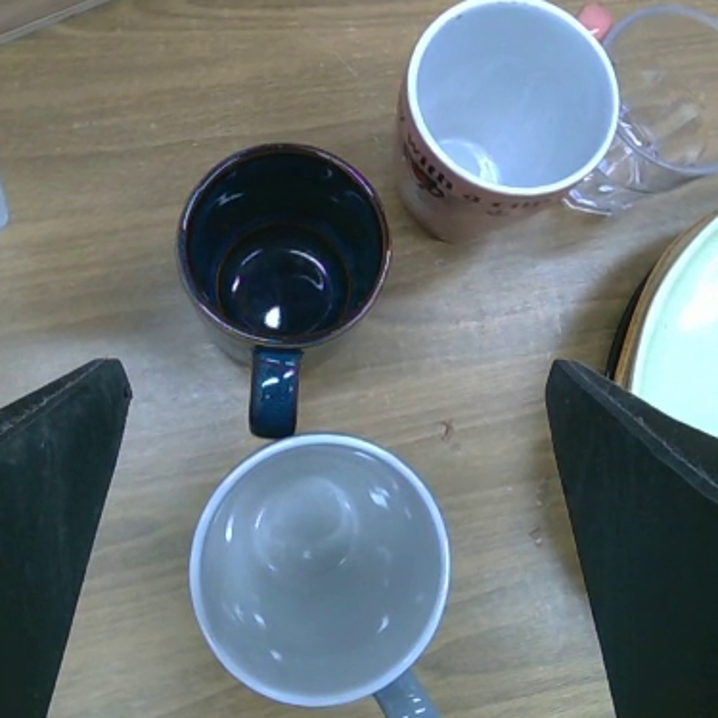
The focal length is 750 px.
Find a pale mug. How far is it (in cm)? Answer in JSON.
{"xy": [320, 558], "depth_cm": 27.0}
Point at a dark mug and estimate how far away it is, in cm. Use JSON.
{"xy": [282, 226], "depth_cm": 27.6}
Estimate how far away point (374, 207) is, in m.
0.23
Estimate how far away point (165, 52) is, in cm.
31.7
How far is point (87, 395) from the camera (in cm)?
13.1
